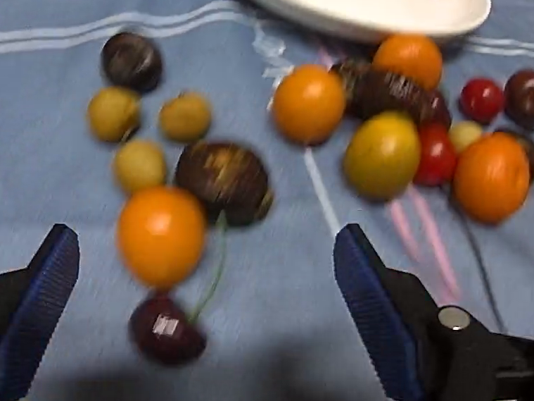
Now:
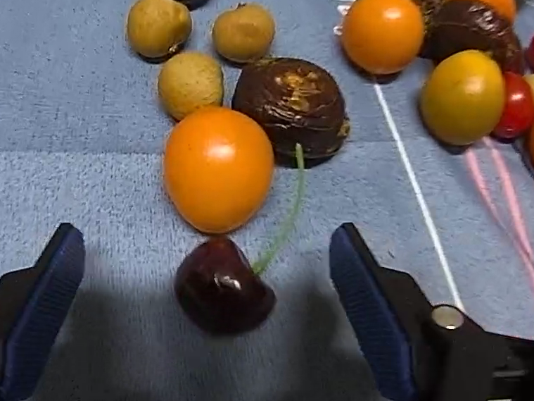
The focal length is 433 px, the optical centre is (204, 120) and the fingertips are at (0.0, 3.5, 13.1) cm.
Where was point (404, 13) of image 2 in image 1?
[325, 87]
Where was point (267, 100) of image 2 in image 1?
[200, 178]
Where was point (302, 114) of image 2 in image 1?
[226, 190]
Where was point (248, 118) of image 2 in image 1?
[186, 193]
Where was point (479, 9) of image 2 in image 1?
[393, 77]
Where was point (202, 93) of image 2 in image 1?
[147, 176]
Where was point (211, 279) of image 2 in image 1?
[151, 327]
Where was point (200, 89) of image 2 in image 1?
[146, 173]
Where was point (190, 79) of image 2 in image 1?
[137, 164]
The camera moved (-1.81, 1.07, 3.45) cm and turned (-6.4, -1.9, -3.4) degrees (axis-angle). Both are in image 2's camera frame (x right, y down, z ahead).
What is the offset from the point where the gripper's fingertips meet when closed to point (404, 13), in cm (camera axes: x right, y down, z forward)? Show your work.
In image 1: (325, 87)
Lens distortion: too large to triangulate
Estimated depth ~ 16.7 cm
Right of the camera ~ 8.6 cm
Down from the camera ~ -4.6 cm
Offset = (right, down, depth) - fingertips = (8.6, -4.6, 16.7) - (0.0, 3.5, 13.1) = (8.6, -8.1, 3.6) cm
Would the fingertips close on that exact spot? no
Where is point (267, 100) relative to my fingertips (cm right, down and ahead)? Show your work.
In image 1: (200, 178)
Lens distortion: small
With the camera's turn undone = (200, 178) rotated by (6.4, 1.9, 3.4) degrees = (212, 129)
Shift in x = 212 - 267 = -55 px
Pixels from centre = 212 - 204 = 8 px
Depth = (focal length * move right - pixels from centre * move ahead) / shift = (433 * (-1.81) - 8 * 3.45) / (-55) = (-783.73 - 27.6) / (-55) = -811.33 / (-55) = 14.8 cm
Right of the camera = (x - centre x) * depth / focal length = (267 - 204) * 14.8 / 433 = 2.2 cm
Down from the camera = (y - centre y) * depth / focal length = (100 - 120) * 14.8 / 433 = -0.7 cm
Offset = (right, down, depth) - fingertips = (2.2, -0.7, 14.8) - (0.0, 3.5, 13.1) = (2.2, -4.2, 1.7) cm
Would the fingertips close on that exact spot? no
